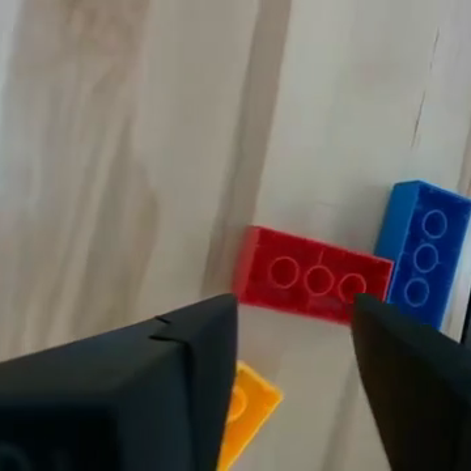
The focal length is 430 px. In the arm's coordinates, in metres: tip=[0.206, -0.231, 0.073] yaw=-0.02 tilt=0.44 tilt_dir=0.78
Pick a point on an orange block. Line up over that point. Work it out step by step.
Orange block: pixel (255, 397)
Where the gripper would land: (224, 275)
Error right in the picture ≈ 0.009 m
Error up in the picture ≈ -0.050 m
Picture right, in the arm's axes = (cos(yaw), sin(yaw)) = (cos(-0.02), sin(-0.02)) = (1.000, -0.020)
Picture up, in the arm's axes = (-sin(yaw), cos(yaw)) = (0.020, 1.000)
Move = error right * picture right + error up * picture up = 0.009 * (1.000, -0.020) + (-0.050) * (0.020, 1.000) = (0.008, -0.050) m
New position = tip + move = (0.206, -0.231) + (0.008, -0.050) = (0.214, -0.281) m
Length of the move = sqrt(0.008^2 + (-0.050)^2) = 0.051 m
Lined up already (within 0.02 m)? 0.051 >= 0.02, so no
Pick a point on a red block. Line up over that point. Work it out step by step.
Red block: pixel (301, 276)
Where the gripper would land: (224, 275)
Error right in the picture ≈ 0.029 m
Error up in the picture ≈ 0.001 m
Picture right, in the arm's axes = (cos(yaw), sin(yaw)) = (cos(-0.02), sin(-0.02)) = (1.000, -0.020)
Picture up, in the arm's axes = (-sin(yaw), cos(yaw)) = (0.020, 1.000)
Move = error right * picture right + error up * picture up = 0.029 * (1.000, -0.020) + 0.001 * (0.020, 1.000) = (0.029, 0.000) m
New position = tip + move = (0.206, -0.231) + (0.029, 0.000) = (0.235, -0.231) m
Length of the move = sqrt(0.029^2 + 0.000^2) = 0.029 m
Lined up already (within 0.02 m)? 0.029 >= 0.02, so no
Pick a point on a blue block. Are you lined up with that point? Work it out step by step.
Blue block: pixel (427, 213)
Where the gripper would land: (224, 275)
Error right in the picture ≈ 0.090 m
Error up in the picture ≈ 0.027 m
Picture right, in the arm's axes = (cos(yaw), sin(yaw)) = (cos(-0.02), sin(-0.02)) = (1.000, -0.020)
Picture up, in the arm's axes = (-sin(yaw), cos(yaw)) = (0.020, 1.000)
Move = error right * picture right + error up * picture up = 0.090 * (1.000, -0.020) + 0.027 * (0.020, 1.000) = (0.091, 0.025) m
New position = tip + move = (0.206, -0.231) + (0.091, 0.025) = (0.297, -0.206) m
Length of the move = sqrt(0.091^2 + 0.025^2) = 0.094 m
Lined up (within 0.02 m)? 0.094 >= 0.02, so no
